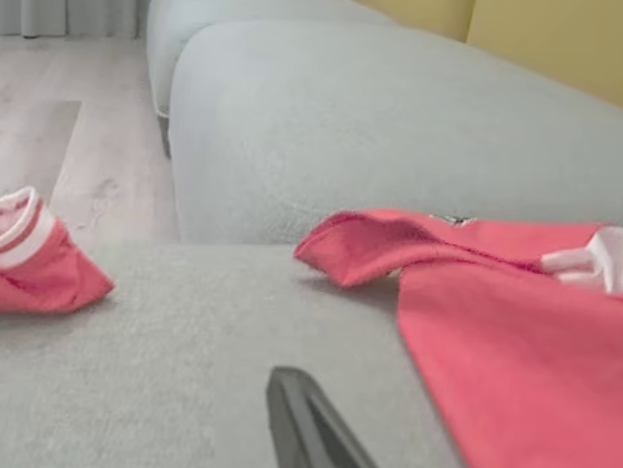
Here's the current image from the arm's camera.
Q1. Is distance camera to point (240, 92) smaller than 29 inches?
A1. no

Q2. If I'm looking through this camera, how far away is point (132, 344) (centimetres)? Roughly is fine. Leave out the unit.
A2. 31

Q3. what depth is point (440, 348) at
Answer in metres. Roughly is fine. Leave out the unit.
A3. 0.32

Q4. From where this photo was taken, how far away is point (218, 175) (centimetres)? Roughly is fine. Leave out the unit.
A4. 84

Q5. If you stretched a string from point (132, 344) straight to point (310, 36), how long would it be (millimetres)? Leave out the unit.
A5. 1104

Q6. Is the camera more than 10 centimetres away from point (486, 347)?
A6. yes

